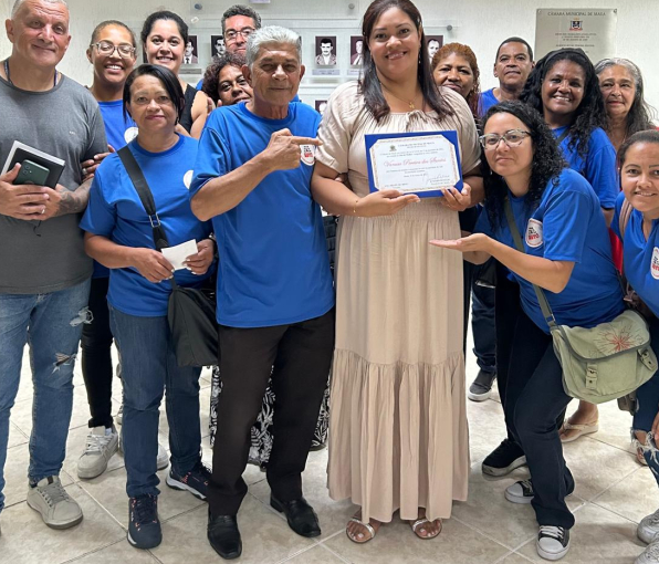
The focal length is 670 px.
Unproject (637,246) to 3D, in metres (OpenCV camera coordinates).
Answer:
(0.94, -0.11, 2.03)

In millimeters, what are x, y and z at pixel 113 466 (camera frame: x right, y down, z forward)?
(-925, 788, 2886)

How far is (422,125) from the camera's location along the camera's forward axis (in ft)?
6.83

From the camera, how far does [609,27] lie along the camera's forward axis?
203 inches

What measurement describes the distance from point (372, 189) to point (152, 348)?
90 cm

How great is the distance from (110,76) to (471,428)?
2264 mm

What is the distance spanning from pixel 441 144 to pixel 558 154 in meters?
0.40

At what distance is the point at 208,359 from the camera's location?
84.6 inches

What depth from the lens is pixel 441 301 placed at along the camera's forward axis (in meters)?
2.17

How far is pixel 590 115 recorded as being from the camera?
7.84 ft

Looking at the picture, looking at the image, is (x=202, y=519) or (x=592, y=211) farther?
(x=202, y=519)

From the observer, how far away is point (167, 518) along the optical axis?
250cm

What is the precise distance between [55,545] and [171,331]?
894 mm

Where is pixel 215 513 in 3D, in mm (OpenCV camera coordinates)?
(-394, 798, 2321)

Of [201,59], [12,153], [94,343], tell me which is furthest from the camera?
[201,59]

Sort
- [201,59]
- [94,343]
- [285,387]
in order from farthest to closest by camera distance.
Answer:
[201,59], [94,343], [285,387]

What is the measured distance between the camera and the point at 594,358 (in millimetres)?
2038

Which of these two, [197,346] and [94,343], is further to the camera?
[94,343]

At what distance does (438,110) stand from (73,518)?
192 cm

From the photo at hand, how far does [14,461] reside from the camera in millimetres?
2953

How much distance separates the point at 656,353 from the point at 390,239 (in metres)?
0.93

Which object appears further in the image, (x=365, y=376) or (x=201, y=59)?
(x=201, y=59)

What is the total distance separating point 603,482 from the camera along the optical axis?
8.94ft
